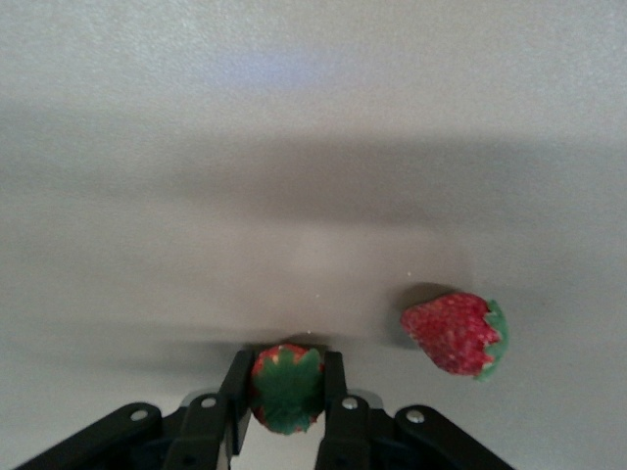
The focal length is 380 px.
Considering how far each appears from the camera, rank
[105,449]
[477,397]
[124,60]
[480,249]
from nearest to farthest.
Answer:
[105,449]
[124,60]
[480,249]
[477,397]

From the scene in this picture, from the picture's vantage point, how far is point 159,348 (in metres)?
0.16

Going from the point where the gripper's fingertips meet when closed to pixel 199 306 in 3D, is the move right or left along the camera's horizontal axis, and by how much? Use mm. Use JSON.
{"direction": "left", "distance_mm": 36}

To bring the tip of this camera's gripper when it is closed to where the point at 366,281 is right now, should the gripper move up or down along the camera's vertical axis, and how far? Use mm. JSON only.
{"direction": "up", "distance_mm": 42}

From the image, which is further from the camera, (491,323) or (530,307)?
(530,307)

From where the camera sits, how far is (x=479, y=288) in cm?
15.1

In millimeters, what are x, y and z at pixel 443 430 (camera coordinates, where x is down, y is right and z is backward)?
(53, 35, -103)

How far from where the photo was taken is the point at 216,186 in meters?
0.14

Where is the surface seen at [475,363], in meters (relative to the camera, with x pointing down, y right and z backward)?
(0.043, 0.054, -0.127)

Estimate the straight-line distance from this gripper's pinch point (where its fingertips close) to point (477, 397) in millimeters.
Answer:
85

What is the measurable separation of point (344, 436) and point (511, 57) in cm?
12.7

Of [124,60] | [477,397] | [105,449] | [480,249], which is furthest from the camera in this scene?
[477,397]

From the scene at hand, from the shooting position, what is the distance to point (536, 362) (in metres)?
0.16

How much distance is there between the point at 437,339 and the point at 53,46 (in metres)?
0.16

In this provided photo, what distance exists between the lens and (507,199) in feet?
0.46

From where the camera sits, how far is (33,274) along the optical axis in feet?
0.48

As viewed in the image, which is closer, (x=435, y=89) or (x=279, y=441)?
(x=435, y=89)

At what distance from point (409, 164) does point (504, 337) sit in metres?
0.07

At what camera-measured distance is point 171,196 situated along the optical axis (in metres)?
0.14

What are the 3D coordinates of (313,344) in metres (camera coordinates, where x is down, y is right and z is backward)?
(0.045, -0.001, -0.159)

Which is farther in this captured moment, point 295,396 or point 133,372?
point 133,372

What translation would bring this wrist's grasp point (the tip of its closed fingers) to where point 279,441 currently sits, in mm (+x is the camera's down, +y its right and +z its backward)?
(36, -6, -13)

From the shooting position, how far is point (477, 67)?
0.406ft

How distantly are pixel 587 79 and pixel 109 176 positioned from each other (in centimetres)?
16.8

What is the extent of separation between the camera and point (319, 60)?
123mm

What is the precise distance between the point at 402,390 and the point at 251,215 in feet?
0.33

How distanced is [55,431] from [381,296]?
162 mm
